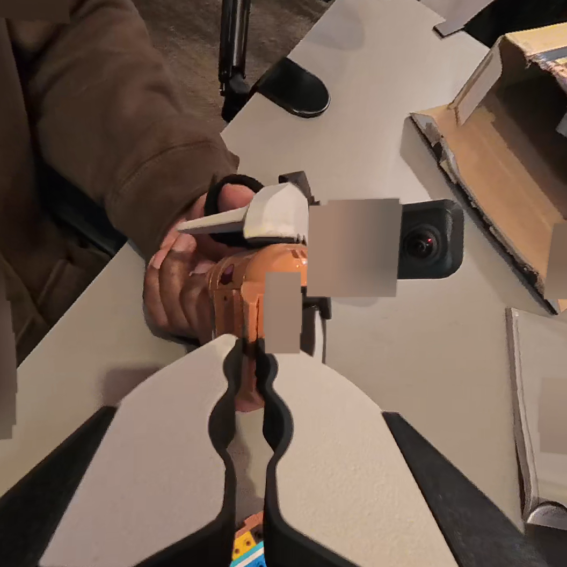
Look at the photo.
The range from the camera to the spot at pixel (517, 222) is 490 mm.
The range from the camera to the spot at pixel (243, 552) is 224 mm.
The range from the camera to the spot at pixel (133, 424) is 84 mm.
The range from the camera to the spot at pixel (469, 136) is 536 mm.
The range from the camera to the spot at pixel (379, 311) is 384 mm.
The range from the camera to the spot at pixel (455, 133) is 529 mm.
